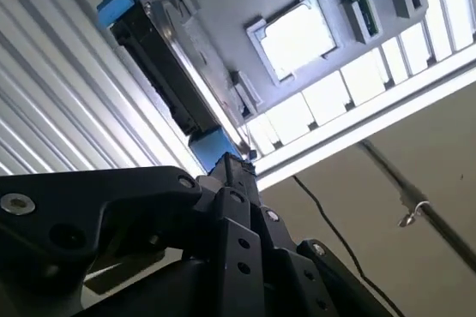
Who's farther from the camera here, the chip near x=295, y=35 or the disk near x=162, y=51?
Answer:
the chip
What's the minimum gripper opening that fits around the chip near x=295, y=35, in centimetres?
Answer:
5.2 centimetres
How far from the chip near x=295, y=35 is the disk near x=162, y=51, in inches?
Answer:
6.3 inches
